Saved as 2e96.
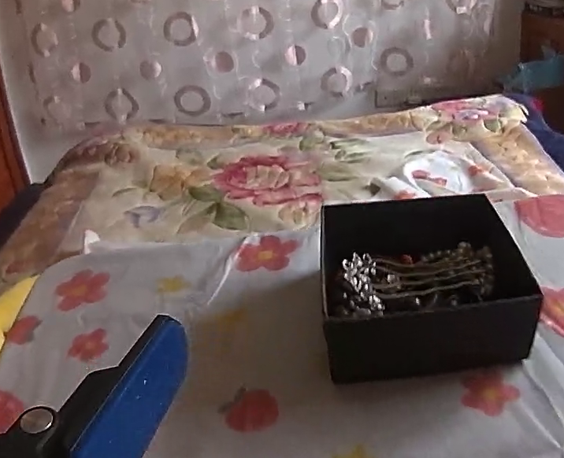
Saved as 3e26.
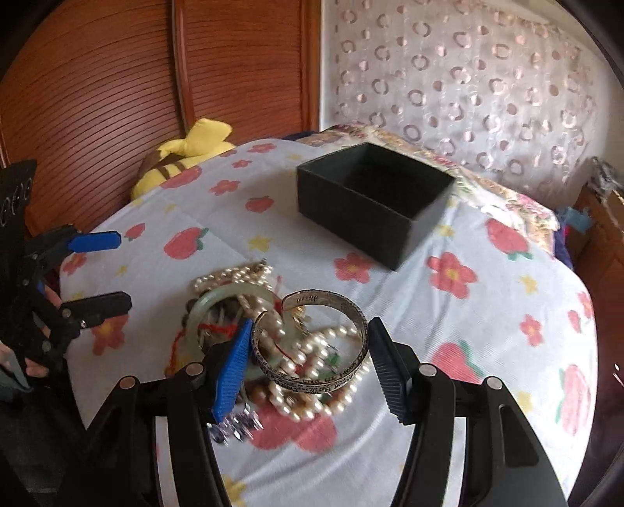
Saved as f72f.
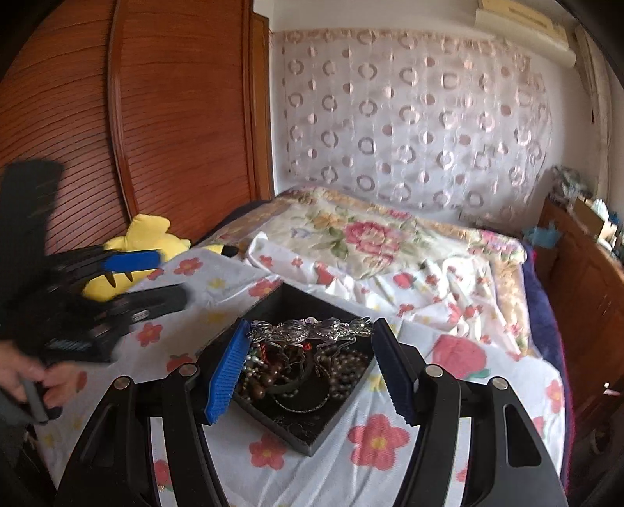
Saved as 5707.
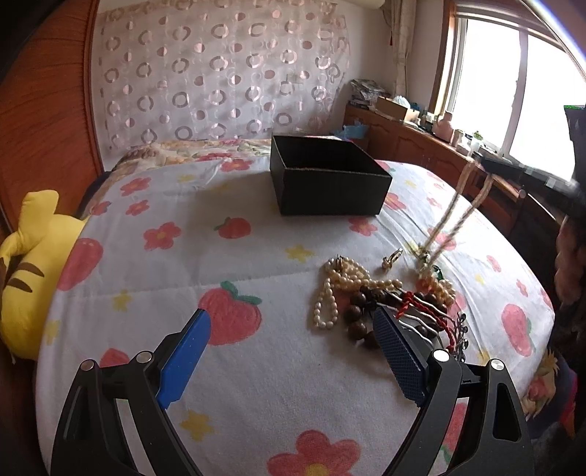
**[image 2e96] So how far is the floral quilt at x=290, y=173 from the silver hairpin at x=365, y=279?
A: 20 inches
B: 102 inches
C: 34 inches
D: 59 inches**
C

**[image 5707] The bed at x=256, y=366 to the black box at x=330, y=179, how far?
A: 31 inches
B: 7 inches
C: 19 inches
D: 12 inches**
B

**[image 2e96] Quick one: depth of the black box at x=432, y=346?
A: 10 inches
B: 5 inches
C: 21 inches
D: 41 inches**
A

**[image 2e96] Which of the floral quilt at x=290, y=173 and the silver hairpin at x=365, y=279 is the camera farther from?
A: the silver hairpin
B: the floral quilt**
B

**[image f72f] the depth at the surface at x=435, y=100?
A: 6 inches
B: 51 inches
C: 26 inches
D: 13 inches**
B

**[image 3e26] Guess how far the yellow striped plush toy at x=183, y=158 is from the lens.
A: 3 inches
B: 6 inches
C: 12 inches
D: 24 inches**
D

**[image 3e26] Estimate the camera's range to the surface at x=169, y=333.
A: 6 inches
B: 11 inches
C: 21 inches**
A

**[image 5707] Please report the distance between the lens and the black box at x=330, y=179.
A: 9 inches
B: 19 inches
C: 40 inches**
A

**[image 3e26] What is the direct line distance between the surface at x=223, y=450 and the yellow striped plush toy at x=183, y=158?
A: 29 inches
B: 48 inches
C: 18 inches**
A

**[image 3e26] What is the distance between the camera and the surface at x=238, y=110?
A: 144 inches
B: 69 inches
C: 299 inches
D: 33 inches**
D

